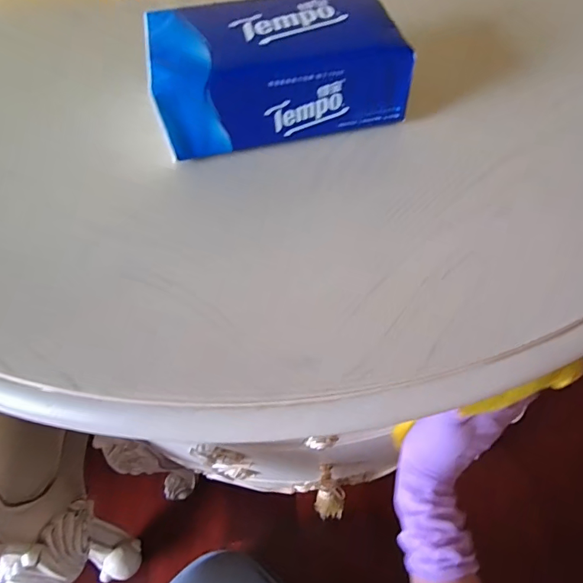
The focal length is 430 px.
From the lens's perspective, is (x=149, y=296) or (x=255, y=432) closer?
(x=255, y=432)

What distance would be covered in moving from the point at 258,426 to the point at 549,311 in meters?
0.159

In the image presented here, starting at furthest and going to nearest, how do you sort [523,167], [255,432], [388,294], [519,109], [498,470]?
1. [498,470]
2. [519,109]
3. [523,167]
4. [388,294]
5. [255,432]

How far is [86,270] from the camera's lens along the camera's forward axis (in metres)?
0.255

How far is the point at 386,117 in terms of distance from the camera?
297mm

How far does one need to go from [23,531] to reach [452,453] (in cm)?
49.3

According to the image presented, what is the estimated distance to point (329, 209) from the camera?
10.76 inches

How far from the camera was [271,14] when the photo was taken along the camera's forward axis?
0.934 feet

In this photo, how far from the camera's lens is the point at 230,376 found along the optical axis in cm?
21.6

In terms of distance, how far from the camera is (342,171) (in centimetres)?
28.8

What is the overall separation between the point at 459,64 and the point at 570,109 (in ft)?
0.309

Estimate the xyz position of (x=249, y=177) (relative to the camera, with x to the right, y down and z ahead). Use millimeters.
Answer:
(-27, -76, 292)

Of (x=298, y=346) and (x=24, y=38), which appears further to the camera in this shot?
(x=24, y=38)

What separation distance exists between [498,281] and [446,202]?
0.204ft

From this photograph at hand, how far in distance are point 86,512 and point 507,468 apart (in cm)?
68.4

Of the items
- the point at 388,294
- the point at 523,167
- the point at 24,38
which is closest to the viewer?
the point at 388,294

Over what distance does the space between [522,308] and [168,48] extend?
0.257 m

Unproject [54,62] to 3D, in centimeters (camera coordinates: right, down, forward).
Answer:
(-20.6, -20.0, 39.7)

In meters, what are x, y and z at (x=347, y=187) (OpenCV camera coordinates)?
(0.037, -0.068, 0.281)

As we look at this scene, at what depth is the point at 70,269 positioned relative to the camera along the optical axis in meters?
0.254

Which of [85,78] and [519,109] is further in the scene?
[85,78]

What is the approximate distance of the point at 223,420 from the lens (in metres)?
0.209

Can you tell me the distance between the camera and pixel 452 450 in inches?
13.38
